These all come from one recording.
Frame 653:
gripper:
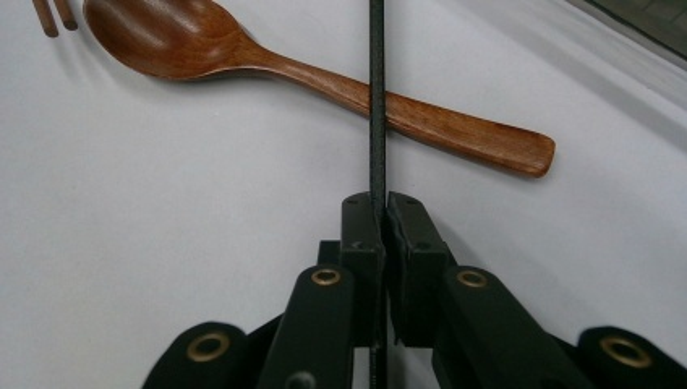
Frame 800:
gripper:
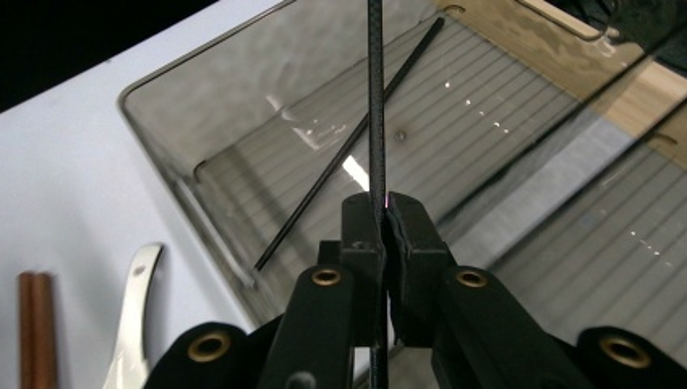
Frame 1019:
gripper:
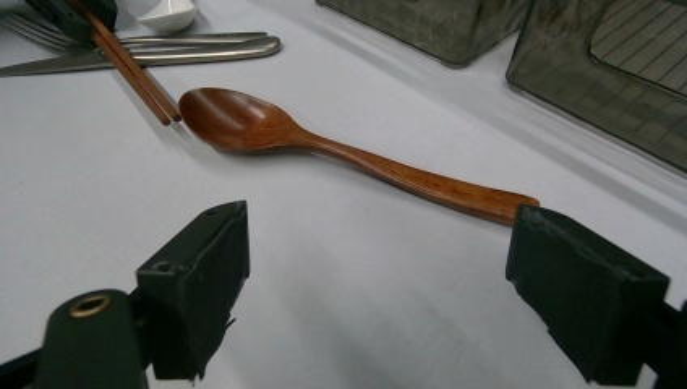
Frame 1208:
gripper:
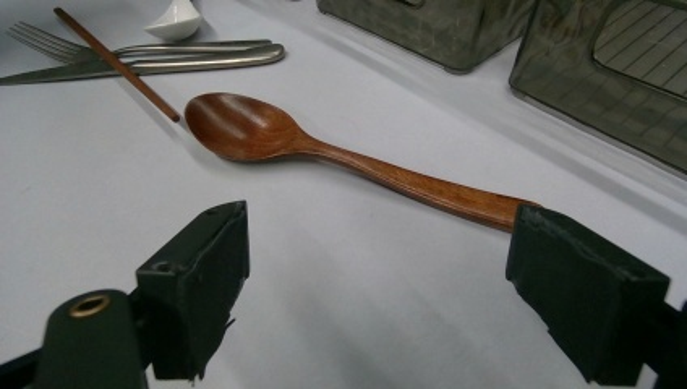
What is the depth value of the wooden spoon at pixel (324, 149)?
About 17.1 cm from the camera.
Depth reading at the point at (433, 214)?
Maybe 15.5 cm.
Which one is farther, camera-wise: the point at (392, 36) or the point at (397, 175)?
The point at (392, 36) is further.
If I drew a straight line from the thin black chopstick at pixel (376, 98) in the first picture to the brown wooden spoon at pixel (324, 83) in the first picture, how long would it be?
It comes to 2.0 cm.
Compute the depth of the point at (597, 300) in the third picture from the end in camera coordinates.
Approximately 18.5 cm.
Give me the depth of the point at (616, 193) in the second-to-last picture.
The point at (616, 193) in the second-to-last picture sits about 15.1 cm away.
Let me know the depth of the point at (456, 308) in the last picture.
Close to 12.8 cm.
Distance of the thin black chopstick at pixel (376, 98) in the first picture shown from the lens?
Depth: 12.4 cm.
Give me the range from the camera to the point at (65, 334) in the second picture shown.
It's 20.4 cm away.
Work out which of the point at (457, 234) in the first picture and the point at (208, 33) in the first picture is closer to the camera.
The point at (457, 234) in the first picture, I think.
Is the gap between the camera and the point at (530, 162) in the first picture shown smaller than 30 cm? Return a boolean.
True
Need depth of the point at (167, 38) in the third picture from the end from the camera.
Around 31.4 cm.
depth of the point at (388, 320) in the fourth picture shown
Its depth is about 12.8 cm.
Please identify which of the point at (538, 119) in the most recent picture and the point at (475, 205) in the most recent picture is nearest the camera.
The point at (475, 205) in the most recent picture, by the look of it.
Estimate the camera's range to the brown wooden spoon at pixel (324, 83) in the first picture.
Looks like 12.7 cm.
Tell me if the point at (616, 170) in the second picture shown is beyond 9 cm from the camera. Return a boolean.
True
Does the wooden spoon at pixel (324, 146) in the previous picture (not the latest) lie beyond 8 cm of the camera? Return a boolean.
True
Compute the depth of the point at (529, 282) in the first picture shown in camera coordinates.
10.3 cm.
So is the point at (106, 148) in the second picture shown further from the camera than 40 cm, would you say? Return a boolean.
False
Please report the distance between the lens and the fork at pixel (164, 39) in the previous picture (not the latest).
I'd say 25.8 cm.
